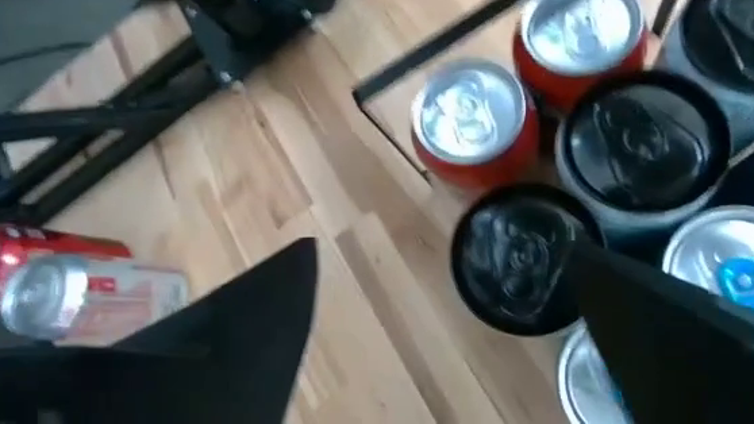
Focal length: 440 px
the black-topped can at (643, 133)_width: 5.5 cm
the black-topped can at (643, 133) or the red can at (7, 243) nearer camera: The black-topped can
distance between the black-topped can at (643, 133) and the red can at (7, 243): 44.5 cm
